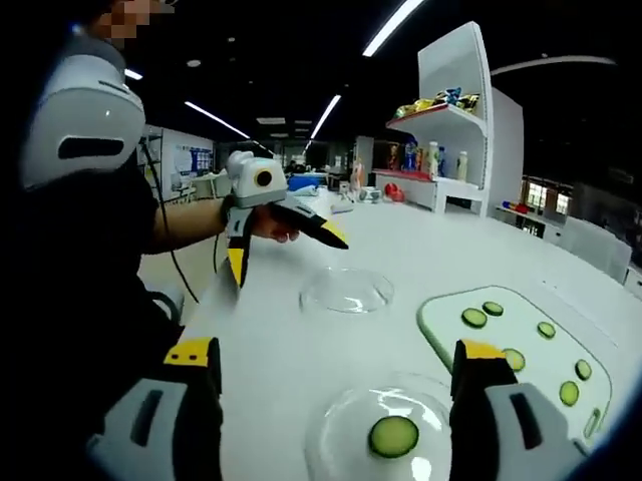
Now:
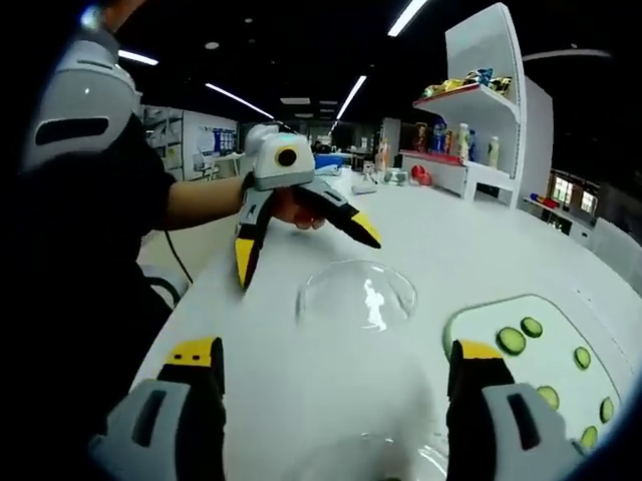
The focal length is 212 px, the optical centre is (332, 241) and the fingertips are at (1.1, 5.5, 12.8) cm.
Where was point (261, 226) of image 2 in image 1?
[246, 239]
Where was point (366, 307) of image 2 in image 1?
[351, 299]
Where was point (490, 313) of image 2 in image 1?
[455, 299]
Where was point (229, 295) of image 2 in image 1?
[223, 304]
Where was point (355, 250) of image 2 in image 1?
[331, 257]
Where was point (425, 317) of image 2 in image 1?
[401, 304]
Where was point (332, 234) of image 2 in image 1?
[308, 245]
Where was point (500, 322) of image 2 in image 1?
[464, 305]
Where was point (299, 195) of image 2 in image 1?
[275, 212]
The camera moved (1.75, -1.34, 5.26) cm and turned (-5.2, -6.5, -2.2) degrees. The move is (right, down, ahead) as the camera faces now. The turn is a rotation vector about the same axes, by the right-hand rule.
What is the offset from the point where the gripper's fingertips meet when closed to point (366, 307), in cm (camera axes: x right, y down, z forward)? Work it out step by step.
Same point in image 1: (351, 299)
Lens distortion: small
With the camera's turn undone = (351, 299) rotated by (5.2, 6.5, 2.2) degrees = (373, 281)
Disparity in y = 281 - 307 = -26 px
Pixels from centre = 281 - 241 = 40 px
Depth = (focal length × move down - pixels from centre × move ahead) / disparity = (212 × (-1.34) - 40 × 5.26) / (-26) = (-284.08 - 210.4) / (-26) = -494.48 / (-26) = 19.0 cm
Right of the camera ≈ 3.2 cm
Down from the camera ≈ 6.1 cm
Offset = (right, down, depth) - fingertips = (3.2, 6.1, 19.0) - (1.1, 5.5, 12.8) = (2.1, 0.6, 6.2) cm
Would closing now pinch that exact spot? no
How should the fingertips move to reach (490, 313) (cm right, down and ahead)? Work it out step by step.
Same point in image 1: (455, 299)
Lens distortion: too large to triangulate
Depth by eye ≈ 16.2 cm
Right of the camera ≈ 15.9 cm
Down from the camera ≈ 7.2 cm
Offset = (right, down, depth) - fingertips = (15.9, 7.2, 16.2) - (1.1, 5.5, 12.8) = (14.8, 1.7, 3.4) cm
Would closing now pinch that exact spot? no
